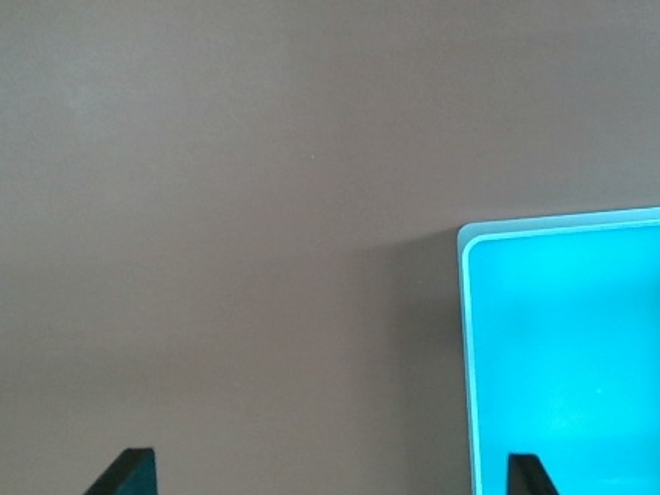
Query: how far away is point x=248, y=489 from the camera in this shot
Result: 21.2 inches
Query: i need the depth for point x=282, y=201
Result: 19.2 inches
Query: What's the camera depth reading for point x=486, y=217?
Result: 18.7 inches
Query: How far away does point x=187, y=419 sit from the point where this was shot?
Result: 20.9 inches
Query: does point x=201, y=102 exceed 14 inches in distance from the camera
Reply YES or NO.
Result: YES
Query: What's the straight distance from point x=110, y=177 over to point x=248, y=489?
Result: 11.6 inches
